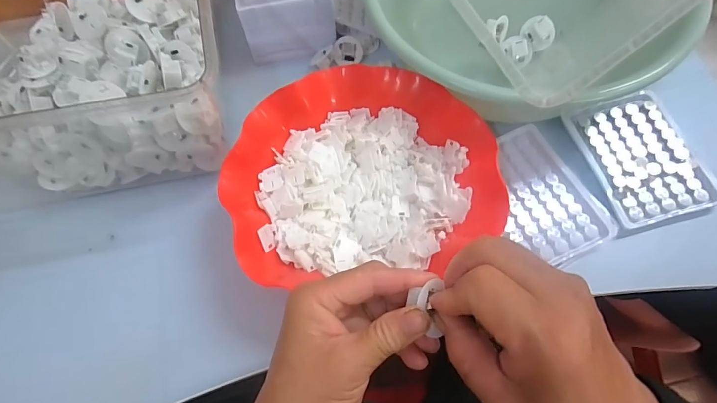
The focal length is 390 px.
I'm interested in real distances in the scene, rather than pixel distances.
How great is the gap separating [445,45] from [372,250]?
0.251 meters

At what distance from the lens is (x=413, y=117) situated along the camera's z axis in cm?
37.0

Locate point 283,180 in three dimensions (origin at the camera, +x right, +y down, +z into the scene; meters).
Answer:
(-0.066, -0.018, 0.341)

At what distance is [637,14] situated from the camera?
1.217 ft

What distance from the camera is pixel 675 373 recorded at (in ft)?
3.253

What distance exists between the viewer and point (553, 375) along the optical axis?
155mm

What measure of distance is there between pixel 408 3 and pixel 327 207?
250 millimetres

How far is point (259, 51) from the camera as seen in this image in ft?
1.428

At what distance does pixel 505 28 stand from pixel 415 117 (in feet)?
0.456

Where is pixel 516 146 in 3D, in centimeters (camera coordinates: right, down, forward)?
(15.3, -5.3, 38.3)

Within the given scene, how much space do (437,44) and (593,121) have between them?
0.179 metres

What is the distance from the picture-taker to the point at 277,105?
0.358 metres

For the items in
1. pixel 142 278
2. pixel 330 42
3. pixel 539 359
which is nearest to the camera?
pixel 539 359

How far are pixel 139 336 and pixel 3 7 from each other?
467mm

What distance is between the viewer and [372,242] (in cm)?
34.2

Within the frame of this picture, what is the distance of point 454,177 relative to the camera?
0.346m

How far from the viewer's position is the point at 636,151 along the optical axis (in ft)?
1.223

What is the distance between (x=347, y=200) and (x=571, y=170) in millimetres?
213

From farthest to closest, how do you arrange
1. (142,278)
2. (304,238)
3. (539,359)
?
(142,278) → (304,238) → (539,359)

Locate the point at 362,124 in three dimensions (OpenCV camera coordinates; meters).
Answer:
(0.004, -0.073, 0.372)

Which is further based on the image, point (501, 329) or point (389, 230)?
point (389, 230)

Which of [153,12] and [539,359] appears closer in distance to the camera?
[539,359]

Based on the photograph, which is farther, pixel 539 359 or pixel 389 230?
pixel 389 230
